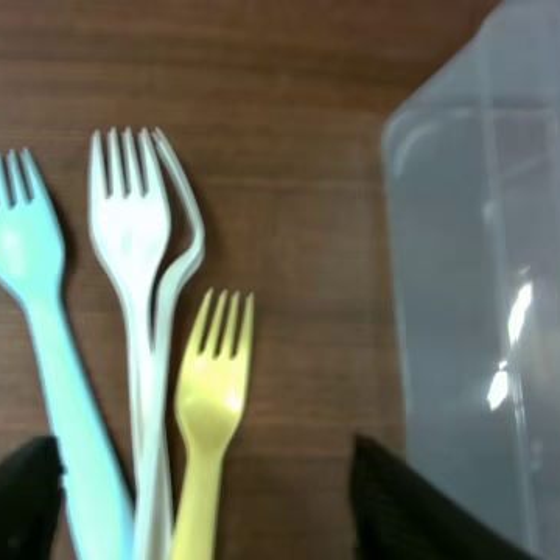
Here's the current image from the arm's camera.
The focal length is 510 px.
You point straight at the pale blue fork at pixel column 17, row 220 after moving 6.5 centimetres left and 1.4 centimetres up.
Along the gripper's own axes, the white fork at pixel column 129, row 209 is offset from the fingertips by 2.7 centimetres left, 1.7 centimetres up and 9.8 centimetres forward.
The forward distance from the fingertips along the gripper's axis to the yellow fork at pixel column 212, row 388 is 7.9 centimetres.
Looking down the gripper's axis, the fingertips are behind the pale blue fork at pixel column 17, row 220 by 9.6 centimetres.
